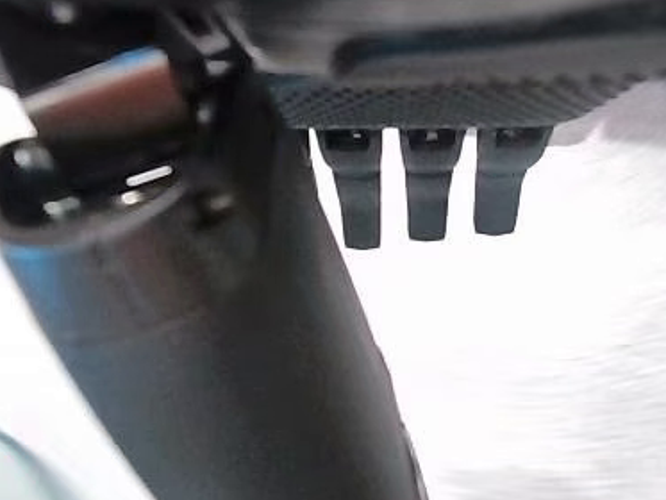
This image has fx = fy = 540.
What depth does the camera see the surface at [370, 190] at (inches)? 5.2 in
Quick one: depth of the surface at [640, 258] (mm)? 507 mm
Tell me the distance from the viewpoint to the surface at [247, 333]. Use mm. 64 mm
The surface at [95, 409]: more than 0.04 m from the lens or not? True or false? True
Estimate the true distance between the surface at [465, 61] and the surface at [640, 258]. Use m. 0.532 m
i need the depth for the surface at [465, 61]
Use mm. 59 mm
